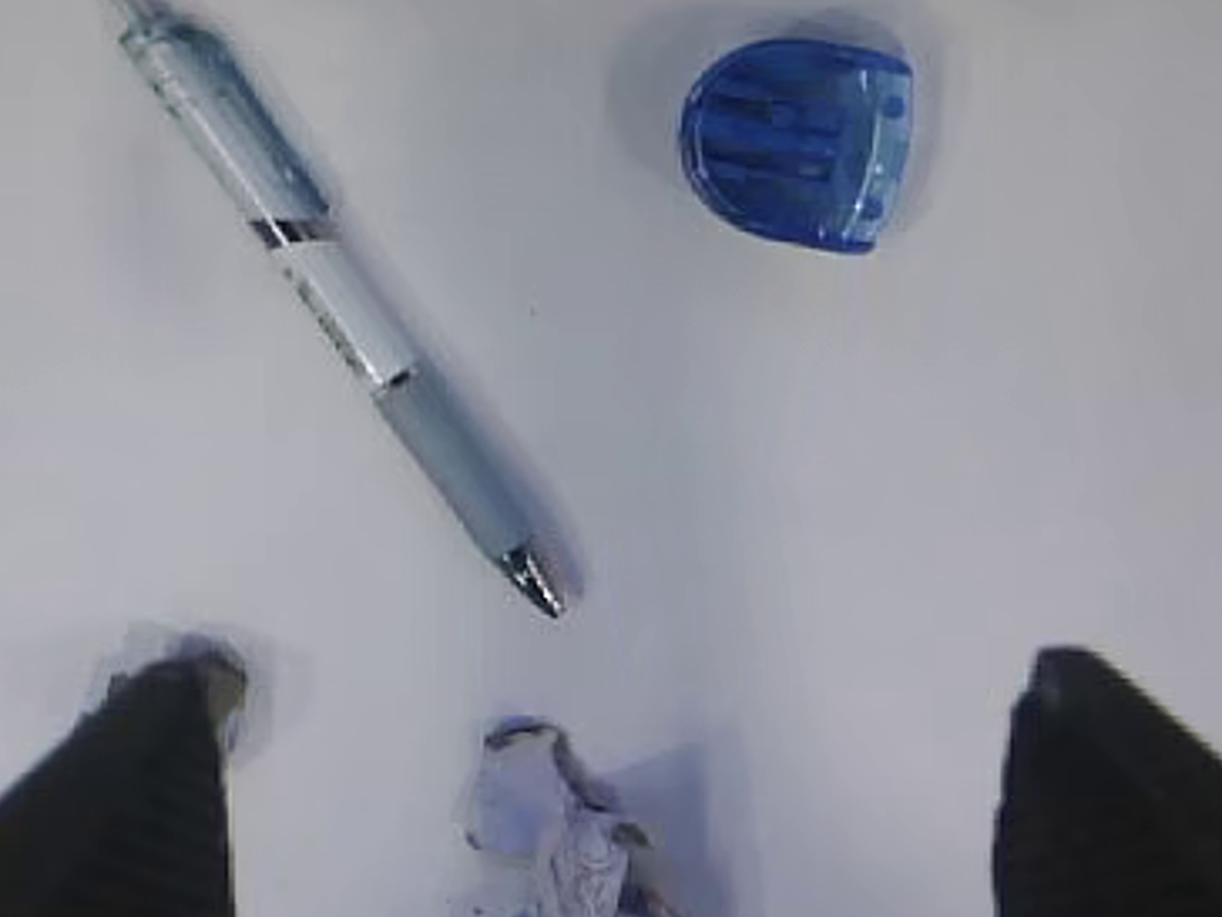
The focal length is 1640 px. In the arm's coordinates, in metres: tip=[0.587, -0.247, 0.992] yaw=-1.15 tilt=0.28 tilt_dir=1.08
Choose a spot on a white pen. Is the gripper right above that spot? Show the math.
White pen: pixel (176, 52)
Spot straight below the gripper: (760, 277)
Offset right in the image ≈ -0.111 m
Offset up in the image ≈ 0.041 m
Image right, in the arm's axes = (cos(yaw), sin(yaw)) = (cos(-1.15), sin(-1.15)) = (0.408, -0.913)
Image up, in the arm's axes = (-sin(yaw), cos(yaw)) = (0.913, 0.408)
Move = offset right · image right + offset up · image up = -0.111 · (0.408, -0.913) + 0.041 · (0.913, 0.408) = (-0.008, 0.118) m
Goal = tip + move = (0.587, -0.247) + (-0.008, 0.118) = (0.579, -0.129) m
Distance to move = √((-0.008)² + 0.118²) = 0.118 m
Lined up (within 0.02 m)? 0.118 ≥ 0.02, so no
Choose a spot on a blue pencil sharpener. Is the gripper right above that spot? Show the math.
Blue pencil sharpener: pixel (793, 132)
Spot straight below the gripper: (760, 277)
Offset right in the image ≈ 0.006 m
Offset up in the image ≈ 0.028 m
Image right, in the arm's axes = (cos(yaw), sin(yaw)) = (cos(-1.15), sin(-1.15)) = (0.408, -0.913)
Image up, in the arm's axes = (-sin(yaw), cos(yaw)) = (0.913, 0.408)
Move = offset right · image right + offset up · image up = 0.006 · (0.408, -0.913) + 0.028 · (0.913, 0.408) = (0.028, 0.006) m
Goal = tip + move = (0.587, -0.247) + (0.028, 0.006) = (0.615, -0.241) m
Distance to move = √(0.028² + 0.006²) = 0.029 m
Lined up (within 0.02 m)? 0.029 ≥ 0.02, so no
